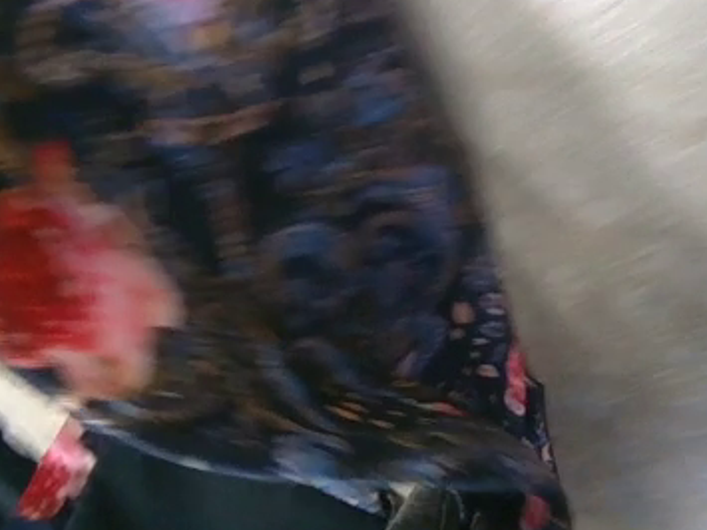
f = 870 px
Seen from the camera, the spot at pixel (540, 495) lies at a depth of 11 centimetres.
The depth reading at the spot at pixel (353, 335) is 12 centimetres.
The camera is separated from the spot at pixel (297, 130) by 11 centimetres.
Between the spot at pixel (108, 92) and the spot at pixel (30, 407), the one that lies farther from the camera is the spot at pixel (30, 407).
